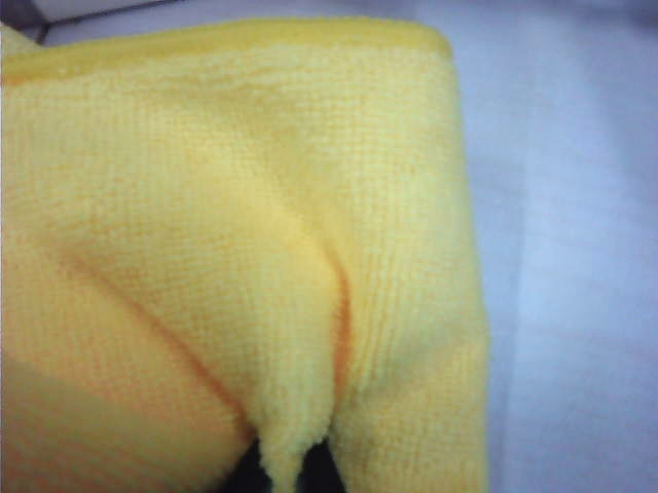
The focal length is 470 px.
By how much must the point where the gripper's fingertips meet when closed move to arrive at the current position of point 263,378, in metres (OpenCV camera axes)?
(-0.006, -0.010, 0.001)

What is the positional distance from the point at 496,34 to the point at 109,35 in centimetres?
11.3

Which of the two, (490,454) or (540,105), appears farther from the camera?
(540,105)

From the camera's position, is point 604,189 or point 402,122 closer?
point 402,122

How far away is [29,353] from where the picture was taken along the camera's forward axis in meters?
0.108

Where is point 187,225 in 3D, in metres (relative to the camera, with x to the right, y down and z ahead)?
(-0.033, -0.004, 0.106)

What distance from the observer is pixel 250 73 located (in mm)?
107

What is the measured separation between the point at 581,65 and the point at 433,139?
0.064 meters

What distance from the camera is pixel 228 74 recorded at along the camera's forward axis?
108 millimetres

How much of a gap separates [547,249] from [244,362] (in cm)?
8.1

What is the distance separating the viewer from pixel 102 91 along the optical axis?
0.110 metres

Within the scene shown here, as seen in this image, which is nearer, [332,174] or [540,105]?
[332,174]

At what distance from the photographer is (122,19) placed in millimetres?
137

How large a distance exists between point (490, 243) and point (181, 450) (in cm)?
8.8

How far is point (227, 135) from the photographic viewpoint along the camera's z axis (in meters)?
0.111

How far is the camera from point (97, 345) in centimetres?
10.8

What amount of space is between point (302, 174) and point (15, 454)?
8.9cm

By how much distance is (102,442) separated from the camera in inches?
4.05

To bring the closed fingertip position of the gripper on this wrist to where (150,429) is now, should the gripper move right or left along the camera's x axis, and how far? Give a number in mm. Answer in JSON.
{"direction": "left", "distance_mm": 31}

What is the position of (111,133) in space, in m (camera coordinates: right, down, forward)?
(-0.052, -0.026, 0.109)

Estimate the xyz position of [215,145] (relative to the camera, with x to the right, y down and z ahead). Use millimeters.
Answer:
(-28, -24, 110)

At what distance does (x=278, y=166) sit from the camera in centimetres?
11.0

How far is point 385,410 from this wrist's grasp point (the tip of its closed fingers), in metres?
0.020

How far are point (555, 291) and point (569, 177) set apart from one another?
3.2 cm
